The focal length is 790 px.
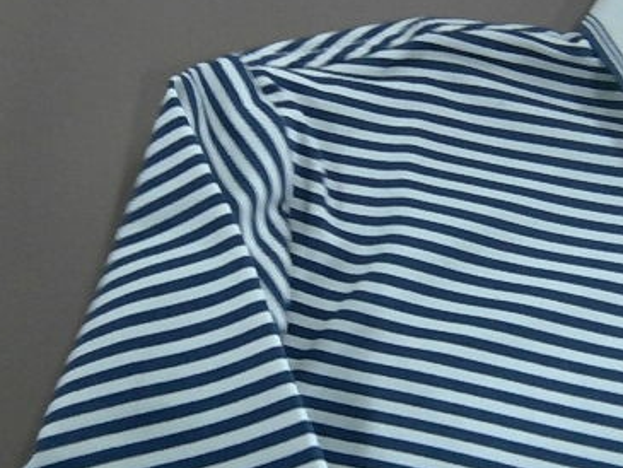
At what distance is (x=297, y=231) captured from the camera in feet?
0.77

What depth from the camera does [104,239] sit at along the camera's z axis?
9.14 inches

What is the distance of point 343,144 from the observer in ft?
0.81

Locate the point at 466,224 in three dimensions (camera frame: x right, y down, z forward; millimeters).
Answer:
(47, -3, 240)

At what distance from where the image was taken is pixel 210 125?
0.790 feet

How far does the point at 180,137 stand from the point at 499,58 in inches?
4.21

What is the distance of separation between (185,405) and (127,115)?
0.10 m

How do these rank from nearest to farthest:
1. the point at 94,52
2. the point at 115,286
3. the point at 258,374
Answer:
the point at 258,374
the point at 115,286
the point at 94,52

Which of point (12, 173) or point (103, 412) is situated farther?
point (12, 173)

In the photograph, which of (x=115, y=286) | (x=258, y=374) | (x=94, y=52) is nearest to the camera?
(x=258, y=374)

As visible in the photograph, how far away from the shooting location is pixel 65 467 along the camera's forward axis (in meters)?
0.20

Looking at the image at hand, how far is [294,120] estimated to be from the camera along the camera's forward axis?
24.6 cm

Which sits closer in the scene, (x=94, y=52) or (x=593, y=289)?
(x=593, y=289)

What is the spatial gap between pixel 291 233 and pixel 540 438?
0.09 m

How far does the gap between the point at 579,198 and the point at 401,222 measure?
0.186ft

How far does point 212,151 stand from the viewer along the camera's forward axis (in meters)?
0.24

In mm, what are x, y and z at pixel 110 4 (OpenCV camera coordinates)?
(-66, -75, 260)

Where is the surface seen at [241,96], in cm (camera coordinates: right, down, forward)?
(-2.2, -4.2, 24.4)

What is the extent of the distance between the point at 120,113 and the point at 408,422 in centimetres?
12.7

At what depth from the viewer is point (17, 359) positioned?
0.719 feet

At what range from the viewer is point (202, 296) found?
21.6 centimetres
